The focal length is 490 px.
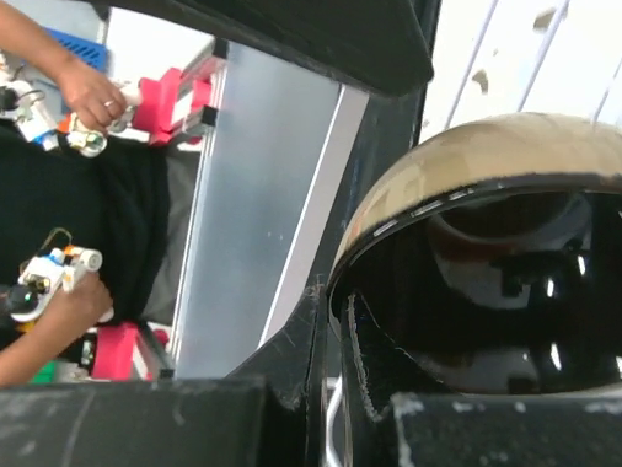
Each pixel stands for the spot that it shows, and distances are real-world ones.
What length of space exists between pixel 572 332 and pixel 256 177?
0.440m

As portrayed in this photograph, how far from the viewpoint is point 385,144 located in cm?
34.0

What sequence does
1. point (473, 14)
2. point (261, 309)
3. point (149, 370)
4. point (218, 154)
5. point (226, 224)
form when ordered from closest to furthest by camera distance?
point (473, 14) → point (261, 309) → point (226, 224) → point (218, 154) → point (149, 370)

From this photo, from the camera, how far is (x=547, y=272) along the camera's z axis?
17.5cm

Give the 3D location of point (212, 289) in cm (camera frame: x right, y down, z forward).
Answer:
(-13.2, 7.6, 65.9)

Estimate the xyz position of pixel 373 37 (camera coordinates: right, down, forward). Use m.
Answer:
(0.015, -0.046, 0.113)

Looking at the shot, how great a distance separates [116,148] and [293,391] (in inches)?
42.42

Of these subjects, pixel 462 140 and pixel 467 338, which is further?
pixel 467 338

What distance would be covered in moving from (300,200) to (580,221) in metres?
0.306

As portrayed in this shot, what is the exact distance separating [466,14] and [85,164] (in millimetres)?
884

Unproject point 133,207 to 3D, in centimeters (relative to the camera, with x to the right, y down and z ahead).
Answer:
(-36.0, -5.3, 100.5)

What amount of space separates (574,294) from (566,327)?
0.49 inches

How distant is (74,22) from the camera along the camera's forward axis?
86.76 inches

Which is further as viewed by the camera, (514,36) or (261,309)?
(261,309)

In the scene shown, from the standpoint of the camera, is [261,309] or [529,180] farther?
[261,309]

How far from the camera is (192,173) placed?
3.462 ft

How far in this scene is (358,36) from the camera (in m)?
0.111

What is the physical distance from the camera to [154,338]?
0.930m

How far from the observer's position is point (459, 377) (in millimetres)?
175

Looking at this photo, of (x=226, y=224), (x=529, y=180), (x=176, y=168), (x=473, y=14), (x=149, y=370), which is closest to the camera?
(x=529, y=180)

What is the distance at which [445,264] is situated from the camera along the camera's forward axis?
18.3cm

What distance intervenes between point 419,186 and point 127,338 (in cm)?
97.2

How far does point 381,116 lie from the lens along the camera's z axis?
1.143ft
